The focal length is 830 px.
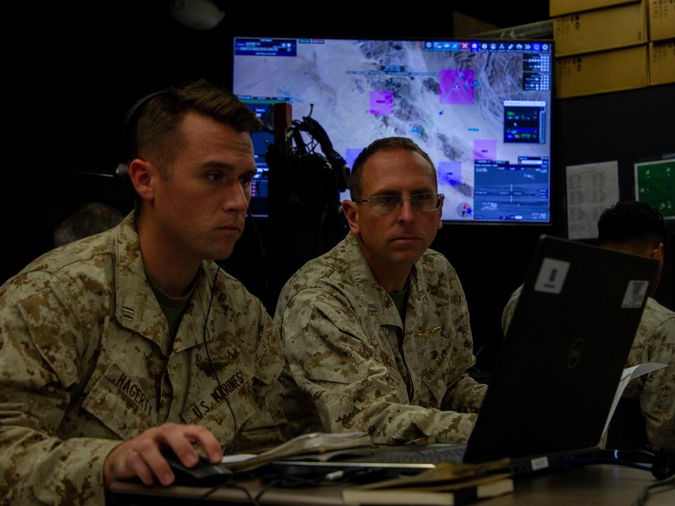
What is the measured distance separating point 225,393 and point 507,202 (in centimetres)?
217

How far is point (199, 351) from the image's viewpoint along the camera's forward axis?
1.53m

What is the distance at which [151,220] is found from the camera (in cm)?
156

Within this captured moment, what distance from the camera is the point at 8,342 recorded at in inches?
49.7

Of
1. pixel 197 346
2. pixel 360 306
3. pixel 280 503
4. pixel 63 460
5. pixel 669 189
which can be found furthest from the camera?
pixel 669 189

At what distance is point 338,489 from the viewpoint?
2.98 feet

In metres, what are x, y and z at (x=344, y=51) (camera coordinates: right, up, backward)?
(0.03, 0.85, -3.51)

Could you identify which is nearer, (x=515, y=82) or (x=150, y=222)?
(x=150, y=222)

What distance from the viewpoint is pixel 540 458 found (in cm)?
110

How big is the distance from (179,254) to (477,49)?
232cm

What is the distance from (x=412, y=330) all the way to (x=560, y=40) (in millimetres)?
2057

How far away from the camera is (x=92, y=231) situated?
2613 millimetres

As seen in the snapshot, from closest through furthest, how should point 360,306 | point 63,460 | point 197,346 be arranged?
point 63,460, point 197,346, point 360,306

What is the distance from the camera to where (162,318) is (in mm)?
1480

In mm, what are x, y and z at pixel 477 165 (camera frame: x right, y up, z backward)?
(582, 364, -3464)

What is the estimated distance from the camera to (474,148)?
137 inches

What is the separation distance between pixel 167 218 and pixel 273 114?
1574 mm

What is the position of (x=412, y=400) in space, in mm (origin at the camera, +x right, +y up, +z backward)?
(171, -340, -1908)

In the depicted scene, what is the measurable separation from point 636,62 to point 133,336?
272 cm

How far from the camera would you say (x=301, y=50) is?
3504mm

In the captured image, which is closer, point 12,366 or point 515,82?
point 12,366

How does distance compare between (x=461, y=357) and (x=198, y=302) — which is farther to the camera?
(x=461, y=357)

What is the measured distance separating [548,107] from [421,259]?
1575mm
